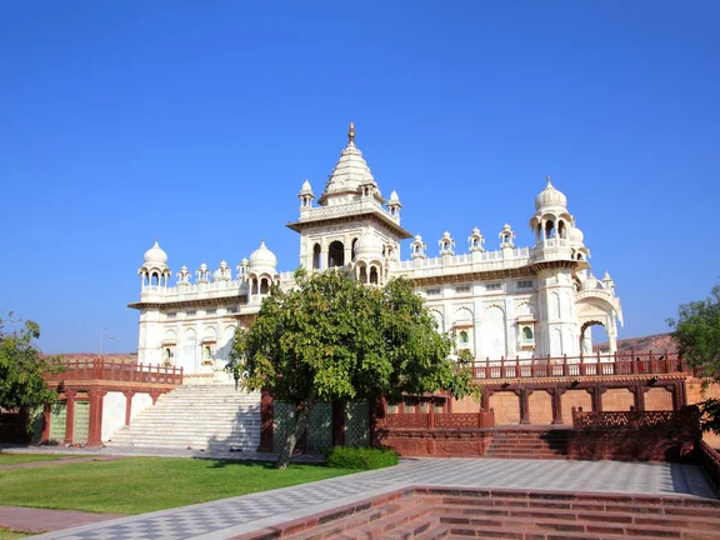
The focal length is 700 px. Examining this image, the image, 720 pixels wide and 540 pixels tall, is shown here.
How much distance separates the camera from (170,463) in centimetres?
2208

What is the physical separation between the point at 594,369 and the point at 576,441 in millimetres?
8868

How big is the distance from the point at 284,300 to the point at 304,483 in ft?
19.8

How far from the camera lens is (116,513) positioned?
12.0 meters

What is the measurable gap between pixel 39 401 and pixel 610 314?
29.3 m

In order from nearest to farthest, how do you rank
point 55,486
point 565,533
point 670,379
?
point 565,533, point 55,486, point 670,379

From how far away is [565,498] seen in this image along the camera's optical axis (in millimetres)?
13224

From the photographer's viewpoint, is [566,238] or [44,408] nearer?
[44,408]

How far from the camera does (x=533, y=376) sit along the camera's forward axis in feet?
102

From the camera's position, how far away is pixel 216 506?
12260 mm

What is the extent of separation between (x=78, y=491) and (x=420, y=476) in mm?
7665

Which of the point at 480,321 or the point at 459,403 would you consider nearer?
the point at 459,403

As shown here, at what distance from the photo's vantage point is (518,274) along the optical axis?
39987 mm

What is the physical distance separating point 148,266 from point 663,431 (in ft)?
128

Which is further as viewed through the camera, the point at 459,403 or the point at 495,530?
the point at 459,403

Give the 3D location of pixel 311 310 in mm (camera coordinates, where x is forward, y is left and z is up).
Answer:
(19524, 1346, -1137)

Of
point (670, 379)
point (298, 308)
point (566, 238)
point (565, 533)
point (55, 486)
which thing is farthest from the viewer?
point (566, 238)

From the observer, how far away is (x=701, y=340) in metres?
22.4

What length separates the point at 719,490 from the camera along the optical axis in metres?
12.6

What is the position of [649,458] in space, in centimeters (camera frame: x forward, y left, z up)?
(2106, -871, -566)

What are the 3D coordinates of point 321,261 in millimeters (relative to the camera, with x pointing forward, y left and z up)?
(46799, 2555, 542)

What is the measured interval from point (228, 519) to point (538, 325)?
100 feet

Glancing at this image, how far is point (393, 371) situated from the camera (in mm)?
19911
